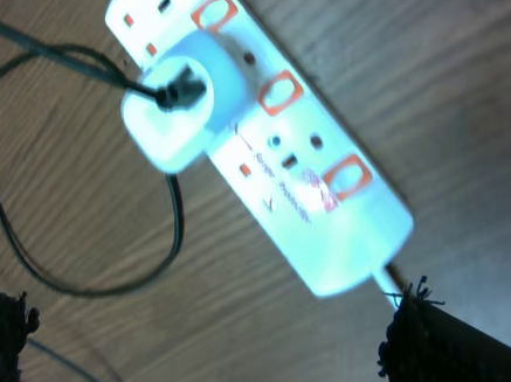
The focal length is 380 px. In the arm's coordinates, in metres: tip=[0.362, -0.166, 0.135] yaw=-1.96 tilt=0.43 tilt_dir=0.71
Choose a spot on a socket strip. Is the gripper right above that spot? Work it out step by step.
Socket strip: pixel (325, 206)
Going straight down, the gripper lands at: (296, 195)
Gap right in the picture ≈ 0.015 m
Gap up in the picture ≈ -0.003 m
Picture right, in the arm's axes = (cos(yaw), sin(yaw)) = (cos(-1.96), sin(-1.96)) = (-0.379, -0.925)
Picture up, in the arm's axes = (-sin(yaw), cos(yaw)) = (0.925, -0.379)
Move = gap right × picture right + gap up × picture up = 0.015 × (-0.379, -0.925) + (-0.003) × (0.925, -0.379) = (-0.008, -0.013) m
Target = tip + move = (0.362, -0.166) + (-0.008, -0.013) = (0.354, -0.179) m
Distance to move = √((-0.008)² + (-0.013)²) = 0.015 m
Lined up (within 0.02 m)? 0.015 < 0.02, so yes
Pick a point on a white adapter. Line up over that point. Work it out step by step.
White adapter: pixel (174, 134)
Going straight down, the gripper lands at: (296, 195)
Gap right in the picture ≈ -0.055 m
Gap up in the picture ≈ 0.033 m
Picture right, in the arm's axes = (cos(yaw), sin(yaw)) = (cos(-1.96), sin(-1.96)) = (-0.379, -0.925)
Picture up, in the arm's axes = (-sin(yaw), cos(yaw)) = (0.925, -0.379)
Move = gap right × picture right + gap up × picture up = -0.055 × (-0.379, -0.925) + 0.033 × (0.925, -0.379) = (0.051, 0.038) m
Target = tip + move = (0.362, -0.166) + (0.051, 0.038) = (0.413, -0.128) m
Distance to move = √(0.051² + 0.038²) = 0.064 m
Already lined up (within 0.02 m)? 0.064 ≥ 0.02, so no
